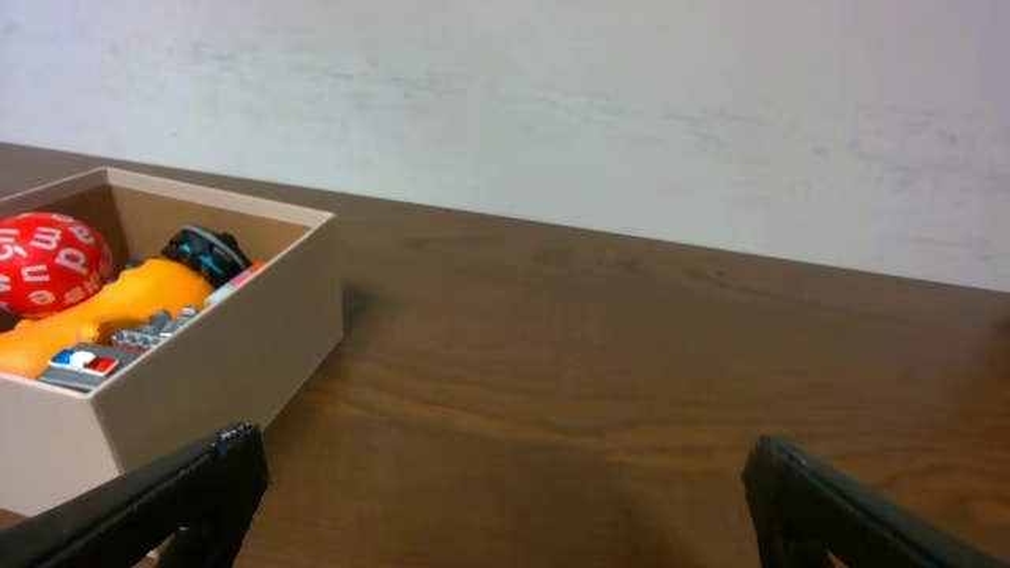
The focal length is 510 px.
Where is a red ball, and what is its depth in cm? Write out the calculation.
Location: (57, 267)
Opposite edges: (56, 213), (56, 311)
Size in pixels = 311 - 213 = 98 px
Actual size ~ 5.8 cm
Distance = focal length * actual size / size in pixels = 510 * 5.8 / 98 = 30.2 cm
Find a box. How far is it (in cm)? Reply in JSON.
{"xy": [223, 376], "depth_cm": 25.5}
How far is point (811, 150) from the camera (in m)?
0.545
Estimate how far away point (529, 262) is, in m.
0.534
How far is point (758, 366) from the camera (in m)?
0.416
